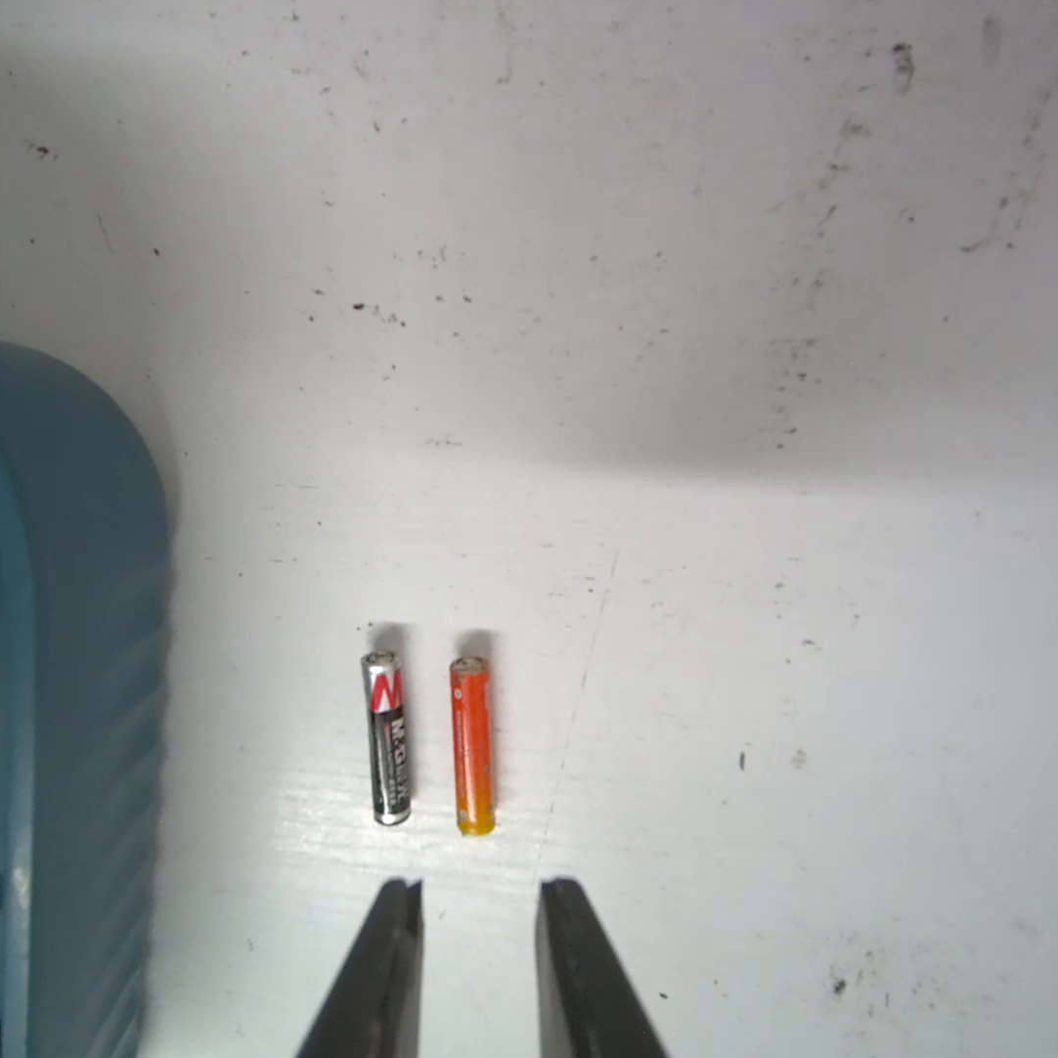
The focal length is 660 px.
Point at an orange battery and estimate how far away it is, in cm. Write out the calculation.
Position in the image: (472, 670)
Edges: (469, 657), (475, 834)
Size in the image = sqrt((475 - 469)**2 + (834 - 657)**2) = 177 px
True size ~ 4.4 cm
Distance from the camera = focal length * true size / size in the image = 660 * 4.4 / 177 = 16.4 cm
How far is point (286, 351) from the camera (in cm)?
16.3
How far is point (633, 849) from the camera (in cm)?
17.7
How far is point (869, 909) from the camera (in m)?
0.174
